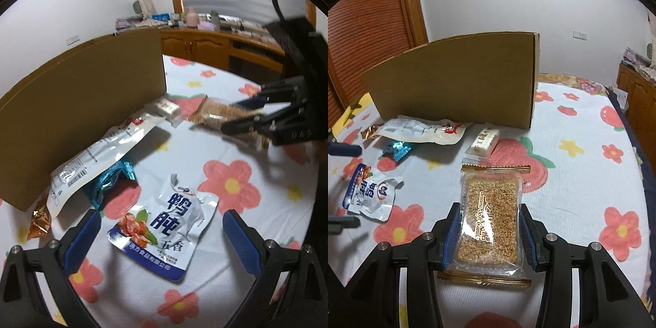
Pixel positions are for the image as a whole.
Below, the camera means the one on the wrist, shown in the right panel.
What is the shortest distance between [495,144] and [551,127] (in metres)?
0.087

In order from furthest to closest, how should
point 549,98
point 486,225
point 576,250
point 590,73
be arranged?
point 590,73
point 549,98
point 486,225
point 576,250

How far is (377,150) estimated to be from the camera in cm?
20.4

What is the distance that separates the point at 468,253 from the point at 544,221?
6.8cm

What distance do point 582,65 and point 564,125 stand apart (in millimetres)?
1959

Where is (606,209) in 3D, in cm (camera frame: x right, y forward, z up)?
(11.2, 11.6, -4.4)

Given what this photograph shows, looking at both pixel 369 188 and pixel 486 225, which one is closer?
pixel 486 225

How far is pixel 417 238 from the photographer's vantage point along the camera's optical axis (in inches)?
2.69

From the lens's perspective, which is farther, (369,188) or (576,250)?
(369,188)

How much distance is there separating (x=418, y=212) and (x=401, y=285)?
0.245ft

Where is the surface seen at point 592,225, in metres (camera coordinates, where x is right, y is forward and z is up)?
(0.091, 0.109, -0.054)

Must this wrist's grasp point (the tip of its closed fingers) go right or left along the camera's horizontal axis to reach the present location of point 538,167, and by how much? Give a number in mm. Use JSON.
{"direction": "right", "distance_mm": 50}

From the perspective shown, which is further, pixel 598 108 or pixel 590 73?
pixel 590 73

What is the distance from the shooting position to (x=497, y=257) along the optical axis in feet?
0.278

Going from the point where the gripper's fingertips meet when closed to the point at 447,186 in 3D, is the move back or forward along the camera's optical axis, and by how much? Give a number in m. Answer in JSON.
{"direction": "forward", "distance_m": 0.023}

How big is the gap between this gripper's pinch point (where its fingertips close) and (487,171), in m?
0.033

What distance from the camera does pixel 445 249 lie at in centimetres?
6.6

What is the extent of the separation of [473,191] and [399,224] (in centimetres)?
8.6

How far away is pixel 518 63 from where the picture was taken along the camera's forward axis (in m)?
0.134

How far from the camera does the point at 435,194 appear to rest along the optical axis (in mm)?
145

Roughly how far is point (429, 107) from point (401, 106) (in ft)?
0.210

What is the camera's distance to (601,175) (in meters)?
0.142

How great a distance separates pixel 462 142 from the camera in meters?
0.192

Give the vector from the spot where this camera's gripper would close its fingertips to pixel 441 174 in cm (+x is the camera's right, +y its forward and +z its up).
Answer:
(-5.3, 3.3, 2.8)

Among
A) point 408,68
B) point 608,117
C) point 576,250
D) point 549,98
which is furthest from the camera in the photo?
point 549,98

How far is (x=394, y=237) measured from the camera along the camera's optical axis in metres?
0.115

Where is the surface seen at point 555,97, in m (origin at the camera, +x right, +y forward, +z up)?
(0.120, 0.259, 0.126)
